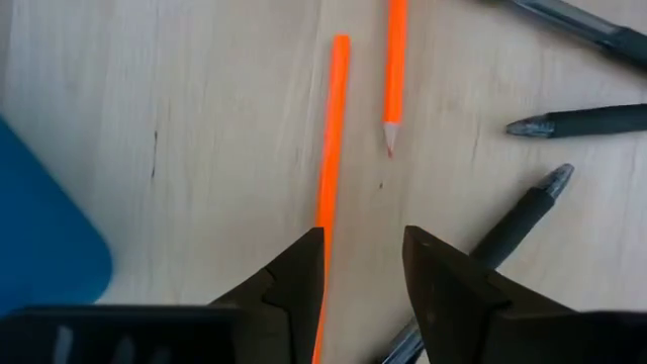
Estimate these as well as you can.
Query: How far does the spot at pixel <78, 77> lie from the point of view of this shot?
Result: around 0.141 m
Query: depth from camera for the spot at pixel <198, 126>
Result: around 0.140 m
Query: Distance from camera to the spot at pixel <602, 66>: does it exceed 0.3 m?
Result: no
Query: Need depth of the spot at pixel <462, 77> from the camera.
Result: around 0.138 m
